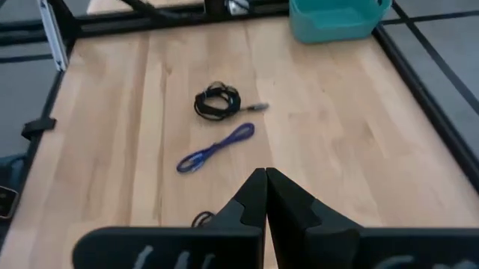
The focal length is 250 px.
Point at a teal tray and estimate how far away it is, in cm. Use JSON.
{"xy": [322, 18], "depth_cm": 61.0}
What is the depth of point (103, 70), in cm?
54.1
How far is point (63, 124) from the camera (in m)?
0.468
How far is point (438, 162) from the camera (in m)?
0.399
